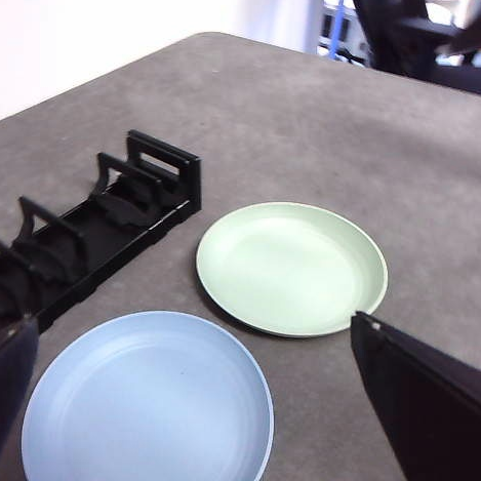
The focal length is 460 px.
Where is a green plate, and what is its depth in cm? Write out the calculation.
Position in the image: (291, 268)
Endpoints: (197, 269), (386, 269)
Apparent size = 386 - 197 = 189 px
Real size: about 20.2 cm
Depth = focal length * real size / apparent size = 460 * 20.2 / 189 = 49.2 cm
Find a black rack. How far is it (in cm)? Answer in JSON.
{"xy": [54, 265], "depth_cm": 50.7}
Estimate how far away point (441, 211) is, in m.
0.590
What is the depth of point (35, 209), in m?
0.505
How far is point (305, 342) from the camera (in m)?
0.450
